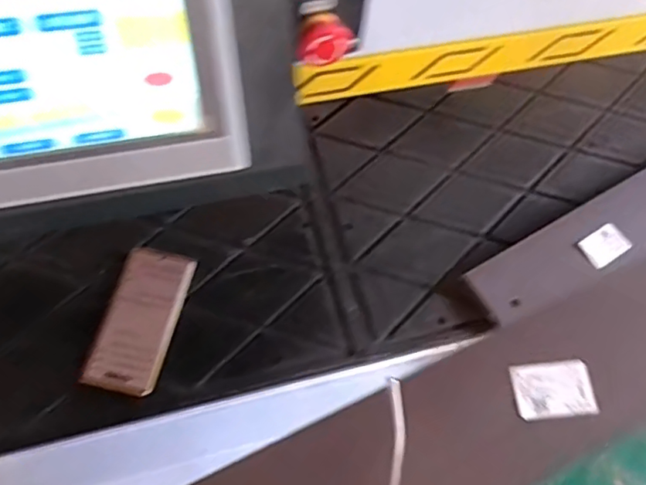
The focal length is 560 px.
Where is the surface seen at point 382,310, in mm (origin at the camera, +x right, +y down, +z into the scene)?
(71, 81, 671)

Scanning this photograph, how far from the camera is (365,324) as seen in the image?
662 mm

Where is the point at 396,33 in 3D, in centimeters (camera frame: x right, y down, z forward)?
(6.1, -17.4, 47.0)

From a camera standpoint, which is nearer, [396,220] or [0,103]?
[0,103]

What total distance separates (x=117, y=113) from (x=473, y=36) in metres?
0.322

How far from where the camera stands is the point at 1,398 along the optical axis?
23.57 inches

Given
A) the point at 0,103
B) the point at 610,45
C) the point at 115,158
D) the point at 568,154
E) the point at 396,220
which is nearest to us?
the point at 0,103

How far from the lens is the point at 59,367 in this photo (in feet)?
2.020

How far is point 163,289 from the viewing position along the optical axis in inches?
25.40

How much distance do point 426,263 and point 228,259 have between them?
0.243 m

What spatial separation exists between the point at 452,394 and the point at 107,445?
1.228ft

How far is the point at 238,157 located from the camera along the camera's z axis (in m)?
0.365

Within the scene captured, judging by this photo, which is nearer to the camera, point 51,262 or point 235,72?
point 235,72

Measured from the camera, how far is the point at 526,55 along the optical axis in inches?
21.16

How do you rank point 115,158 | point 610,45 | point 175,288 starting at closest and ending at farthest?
point 115,158
point 610,45
point 175,288

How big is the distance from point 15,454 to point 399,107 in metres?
0.637

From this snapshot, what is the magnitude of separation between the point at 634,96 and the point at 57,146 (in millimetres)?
827

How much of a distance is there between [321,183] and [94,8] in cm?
45.2

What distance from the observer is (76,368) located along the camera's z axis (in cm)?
61.3

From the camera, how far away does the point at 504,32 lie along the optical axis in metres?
0.503

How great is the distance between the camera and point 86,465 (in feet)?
1.962

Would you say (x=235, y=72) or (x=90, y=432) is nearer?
(x=235, y=72)

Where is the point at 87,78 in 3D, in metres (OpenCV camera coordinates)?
(-0.131, -0.092, 0.315)
